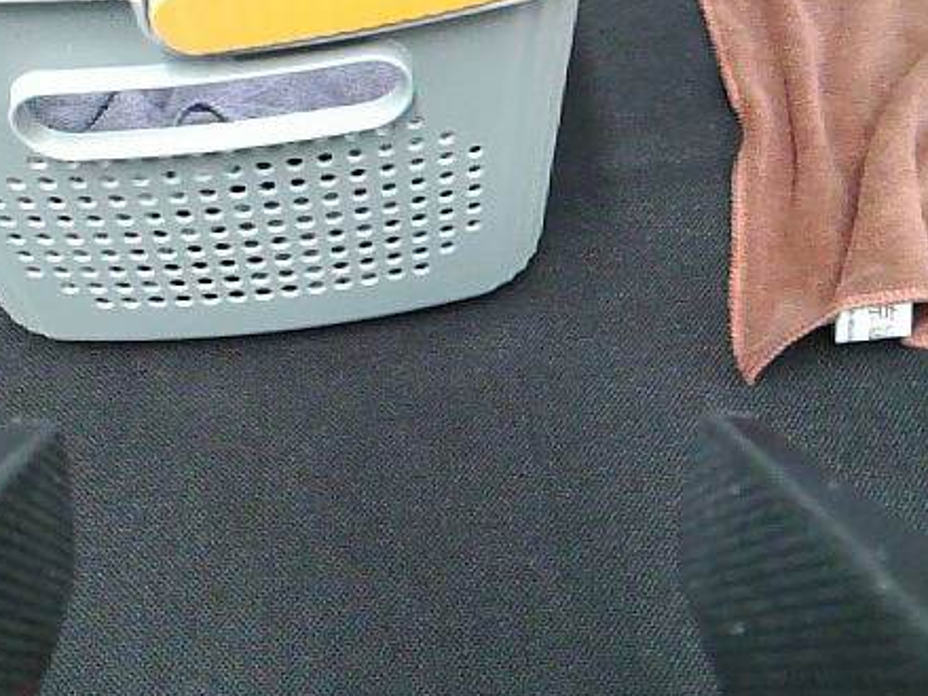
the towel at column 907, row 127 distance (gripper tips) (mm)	411
